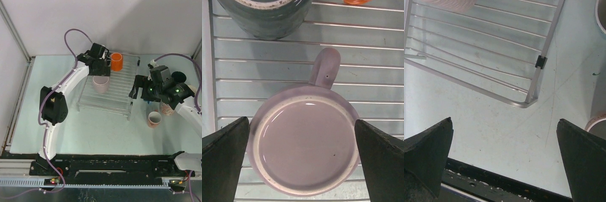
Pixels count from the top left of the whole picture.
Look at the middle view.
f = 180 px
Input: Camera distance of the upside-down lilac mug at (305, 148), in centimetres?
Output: 15.4 centimetres
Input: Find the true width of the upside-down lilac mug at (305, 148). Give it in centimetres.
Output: 9.6 centimetres
